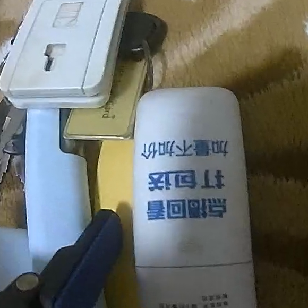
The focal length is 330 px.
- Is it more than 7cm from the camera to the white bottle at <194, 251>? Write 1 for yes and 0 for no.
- 1
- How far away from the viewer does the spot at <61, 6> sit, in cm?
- 13.9cm
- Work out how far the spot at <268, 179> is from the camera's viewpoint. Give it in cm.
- 11.4cm
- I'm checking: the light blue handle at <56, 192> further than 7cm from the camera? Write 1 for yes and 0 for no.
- 1
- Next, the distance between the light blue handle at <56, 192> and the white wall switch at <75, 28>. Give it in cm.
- 6.8cm
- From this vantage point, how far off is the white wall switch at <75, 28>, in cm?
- 13.1cm
